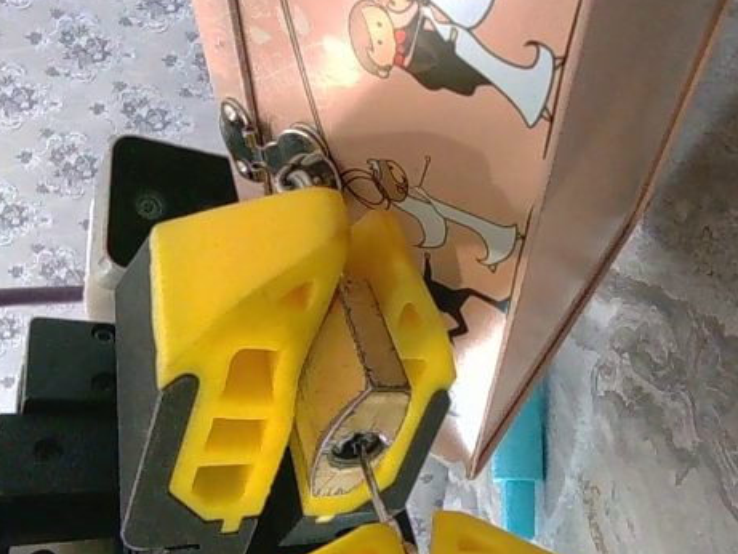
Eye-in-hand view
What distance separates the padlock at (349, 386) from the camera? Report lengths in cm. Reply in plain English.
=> The padlock at (349, 386) appears at a camera distance of 9.6 centimeters.
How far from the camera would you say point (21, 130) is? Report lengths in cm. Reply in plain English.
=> Measured from the camera, point (21, 130) is 65.2 centimeters away.
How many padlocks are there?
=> There is one padlock.
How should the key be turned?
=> Hold the lock body steady and turn the key gently, without bending it.
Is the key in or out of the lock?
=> Inserted in the keyhole
